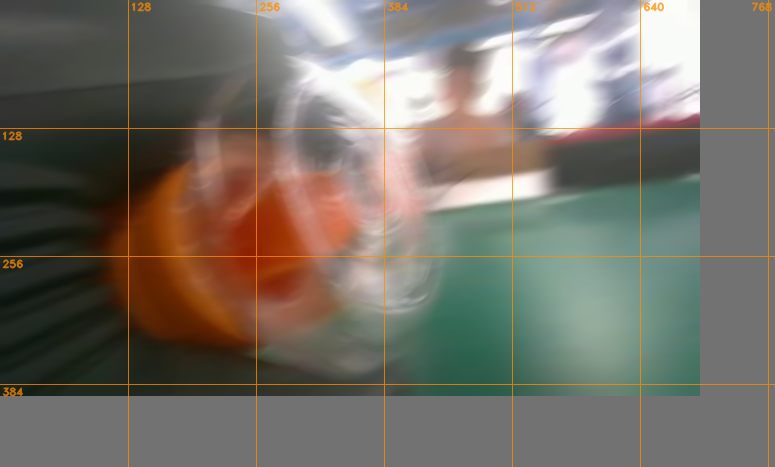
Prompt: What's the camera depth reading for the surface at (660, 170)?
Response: 66.8 centimetres

